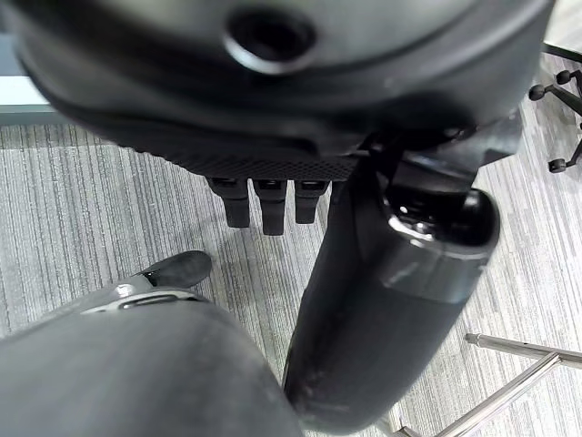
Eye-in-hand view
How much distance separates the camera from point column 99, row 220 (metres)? 0.528 m
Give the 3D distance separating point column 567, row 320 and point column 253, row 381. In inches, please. 52.2 in
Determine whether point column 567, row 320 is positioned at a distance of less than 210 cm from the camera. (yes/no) yes
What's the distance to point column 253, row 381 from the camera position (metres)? 0.151 m
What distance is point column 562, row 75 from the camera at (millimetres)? 1076 mm
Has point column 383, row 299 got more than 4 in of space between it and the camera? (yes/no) no
